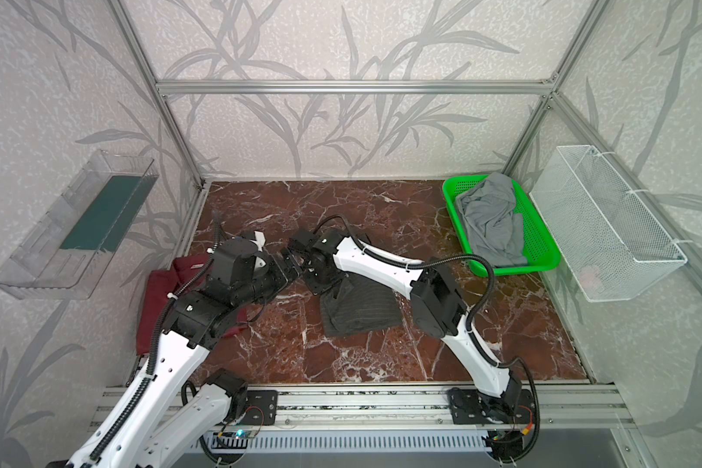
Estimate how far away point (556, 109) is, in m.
0.982
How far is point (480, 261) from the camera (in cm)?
54.6
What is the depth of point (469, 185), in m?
1.153
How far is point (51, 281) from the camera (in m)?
0.646
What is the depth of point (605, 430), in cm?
73.8
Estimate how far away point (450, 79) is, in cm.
98.5
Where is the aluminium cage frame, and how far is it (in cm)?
(161, 90), 96.3 cm
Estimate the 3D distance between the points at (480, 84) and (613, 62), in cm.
30.7
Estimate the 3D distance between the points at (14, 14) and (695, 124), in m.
1.278
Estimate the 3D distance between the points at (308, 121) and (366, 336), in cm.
70.8
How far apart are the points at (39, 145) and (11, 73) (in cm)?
12.8
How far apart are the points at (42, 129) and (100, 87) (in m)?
0.211
